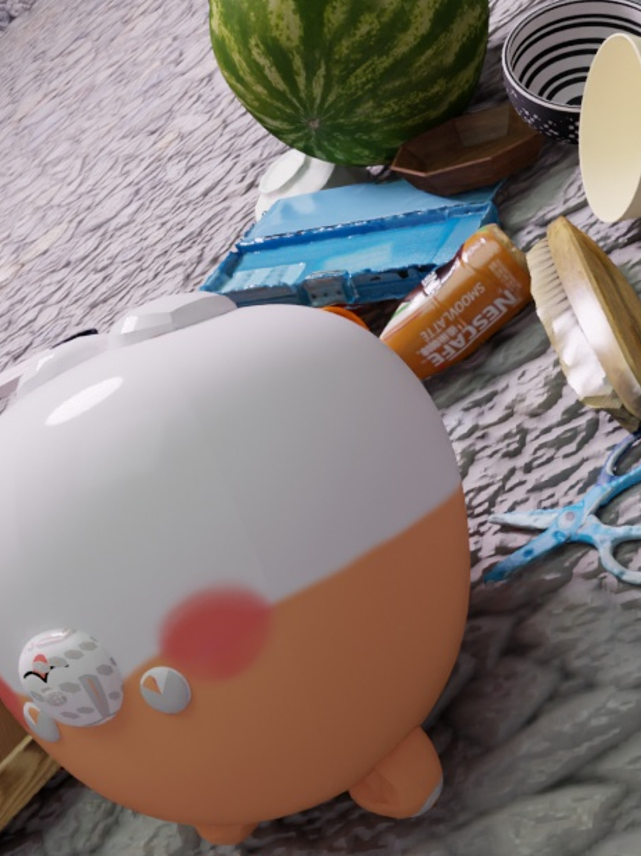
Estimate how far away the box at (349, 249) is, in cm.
100.0
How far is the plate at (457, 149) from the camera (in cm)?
99.2
